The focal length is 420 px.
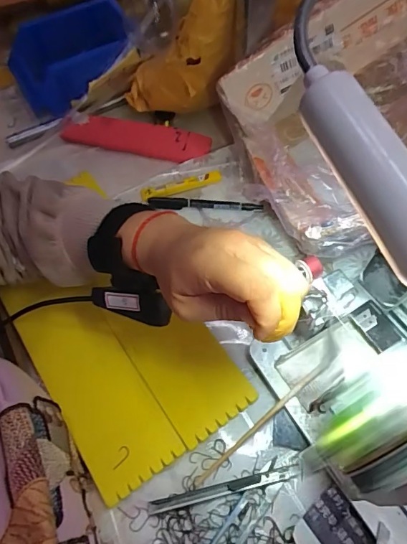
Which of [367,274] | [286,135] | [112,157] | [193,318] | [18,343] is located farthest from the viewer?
[112,157]

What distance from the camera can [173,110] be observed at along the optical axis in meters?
0.562

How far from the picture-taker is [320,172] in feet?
1.329

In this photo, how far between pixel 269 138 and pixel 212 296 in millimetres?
261

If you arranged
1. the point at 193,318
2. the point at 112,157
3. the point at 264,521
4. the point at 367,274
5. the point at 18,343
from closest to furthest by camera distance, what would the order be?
the point at 193,318 < the point at 264,521 < the point at 367,274 < the point at 18,343 < the point at 112,157

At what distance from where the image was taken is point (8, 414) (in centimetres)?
29.3

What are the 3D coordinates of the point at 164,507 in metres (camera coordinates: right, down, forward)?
(-0.033, 0.199, 0.356)

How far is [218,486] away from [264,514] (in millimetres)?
45

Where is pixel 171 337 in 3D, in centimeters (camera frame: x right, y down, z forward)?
(-3.1, 6.4, 41.1)

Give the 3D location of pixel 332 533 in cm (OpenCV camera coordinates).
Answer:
(10.6, 21.3, 34.3)

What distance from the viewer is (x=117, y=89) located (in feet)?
1.915

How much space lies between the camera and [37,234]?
0.358m

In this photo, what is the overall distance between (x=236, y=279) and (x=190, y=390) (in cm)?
19.3

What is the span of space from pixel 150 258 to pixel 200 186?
0.809ft

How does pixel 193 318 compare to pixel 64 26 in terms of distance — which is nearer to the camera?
pixel 193 318

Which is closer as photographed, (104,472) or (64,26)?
(104,472)

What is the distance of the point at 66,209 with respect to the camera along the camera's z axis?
1.198 feet

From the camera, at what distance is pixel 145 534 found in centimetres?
35.3

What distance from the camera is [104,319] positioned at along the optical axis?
438 mm

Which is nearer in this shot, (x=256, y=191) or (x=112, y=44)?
(x=256, y=191)

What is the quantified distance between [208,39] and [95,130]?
0.669 feet

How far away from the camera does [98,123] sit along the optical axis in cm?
58.0

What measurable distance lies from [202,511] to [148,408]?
3.84 inches
